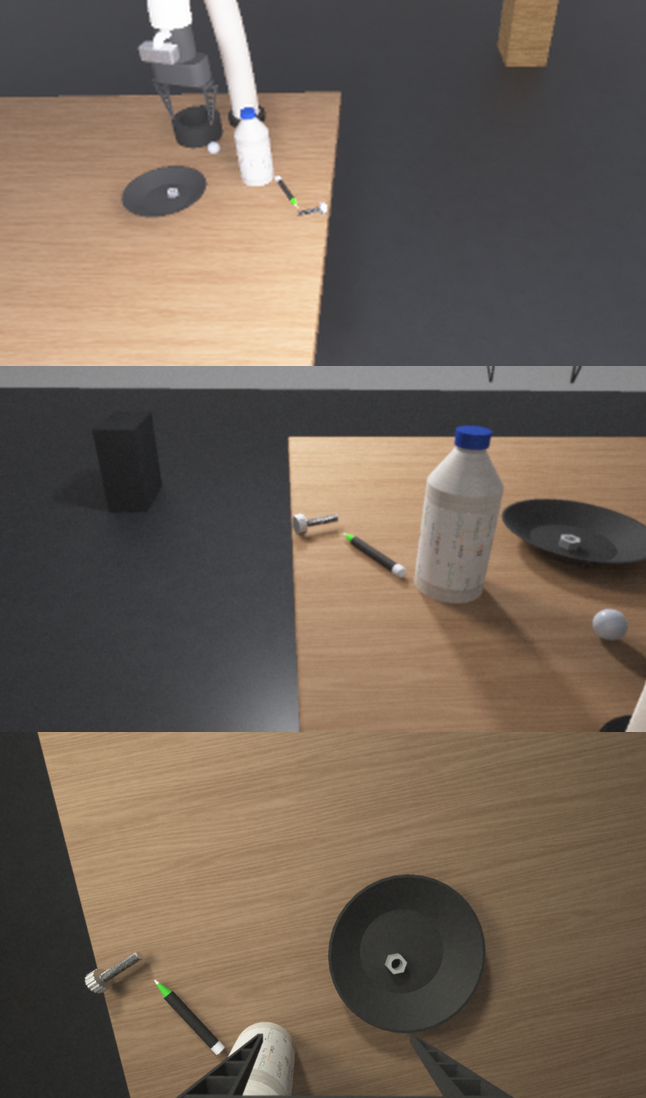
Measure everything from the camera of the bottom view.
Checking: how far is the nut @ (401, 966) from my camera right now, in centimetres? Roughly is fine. Along the camera's viewing axis, the nut @ (401, 966) is 33 centimetres out.
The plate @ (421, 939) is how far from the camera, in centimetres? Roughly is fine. Measured from the camera, the plate @ (421, 939) is 34 centimetres away.
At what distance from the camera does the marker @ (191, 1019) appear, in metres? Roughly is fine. The marker @ (191, 1019) is at a depth of 0.32 metres.
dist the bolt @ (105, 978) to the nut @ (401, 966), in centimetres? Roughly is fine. Between the bolt @ (105, 978) and the nut @ (401, 966), the distance is 31 centimetres.
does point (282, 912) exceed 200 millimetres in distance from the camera Yes
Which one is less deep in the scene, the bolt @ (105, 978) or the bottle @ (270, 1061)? Of the bolt @ (105, 978) and the bottle @ (270, 1061), the camera is closer to the bottle.
